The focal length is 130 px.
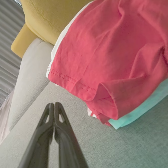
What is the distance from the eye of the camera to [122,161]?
0.145 meters

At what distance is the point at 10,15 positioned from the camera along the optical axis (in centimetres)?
304.6

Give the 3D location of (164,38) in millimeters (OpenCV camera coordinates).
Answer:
(71, -41, 137)

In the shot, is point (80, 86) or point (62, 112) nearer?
point (62, 112)

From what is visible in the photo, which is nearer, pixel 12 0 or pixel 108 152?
pixel 108 152

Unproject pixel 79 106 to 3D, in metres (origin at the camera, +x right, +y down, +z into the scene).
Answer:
(-0.008, 0.040, 0.233)

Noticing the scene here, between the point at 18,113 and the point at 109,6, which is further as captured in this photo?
the point at 18,113

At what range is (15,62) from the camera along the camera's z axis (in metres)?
3.433

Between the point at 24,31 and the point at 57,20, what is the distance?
244.5 cm

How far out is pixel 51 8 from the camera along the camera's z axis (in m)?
0.469

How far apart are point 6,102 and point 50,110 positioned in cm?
382.3

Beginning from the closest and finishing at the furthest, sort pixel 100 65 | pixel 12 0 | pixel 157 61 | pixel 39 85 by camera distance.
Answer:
pixel 157 61 < pixel 100 65 < pixel 39 85 < pixel 12 0

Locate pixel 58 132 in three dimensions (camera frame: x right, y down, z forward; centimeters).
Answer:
(-1.4, 2.8, 7.1)

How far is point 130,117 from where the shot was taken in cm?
15.9

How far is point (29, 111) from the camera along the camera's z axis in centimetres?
40.6

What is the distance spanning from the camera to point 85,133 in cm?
19.2

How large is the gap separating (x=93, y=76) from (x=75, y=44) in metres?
0.057

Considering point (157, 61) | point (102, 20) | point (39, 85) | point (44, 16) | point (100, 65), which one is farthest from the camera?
point (39, 85)

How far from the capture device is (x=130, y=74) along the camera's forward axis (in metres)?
0.148

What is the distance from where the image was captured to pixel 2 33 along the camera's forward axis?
3084 millimetres

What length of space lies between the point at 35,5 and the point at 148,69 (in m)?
0.478

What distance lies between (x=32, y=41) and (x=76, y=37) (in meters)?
2.691
